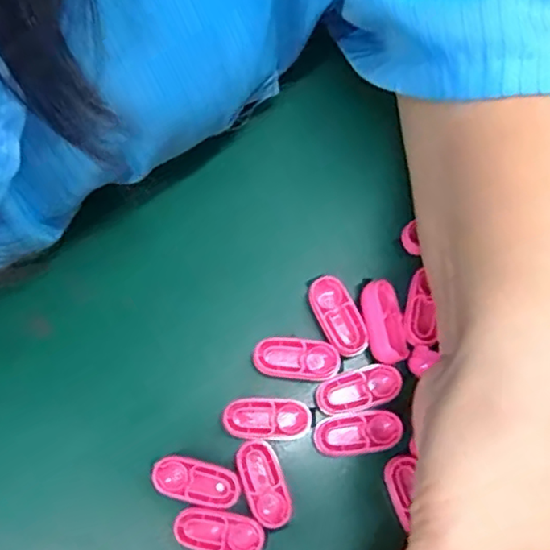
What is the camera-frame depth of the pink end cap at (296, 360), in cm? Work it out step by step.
Edges: (252, 353), (341, 364)
True size across the view ≈ 3.6 cm
Size in the image = √((341 - 252)² + (364 - 353)²) = 90 px
Focal length ≈ 610 px
Depth = focal length × true size / size in the image = 610 × 3.6 / 90 = 24.4 cm
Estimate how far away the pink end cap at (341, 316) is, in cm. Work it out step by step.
Edges: (318, 277), (357, 355)
True size across the view ≈ 3.5 cm
Size in the image = √((357 - 318)² + (355 - 277)²) = 87 px
Depth = focal length × true size / size in the image = 610 × 3.5 / 87 = 24.5 cm
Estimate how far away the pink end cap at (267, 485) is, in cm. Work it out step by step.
Edges: (249, 441), (278, 529)
True size across the view ≈ 3.6 cm
Size in the image = √((278 - 249)² + (529 - 441)²) = 93 px
Depth = focal length × true size / size in the image = 610 × 3.6 / 93 = 23.6 cm
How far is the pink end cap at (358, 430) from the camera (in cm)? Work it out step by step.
Edges: (313, 440), (403, 427)
True size across the view ≈ 3.6 cm
Size in the image = √((403 - 313)² + (440 - 427)²) = 91 px
Depth = focal length × true size / size in the image = 610 × 3.6 / 91 = 24.1 cm
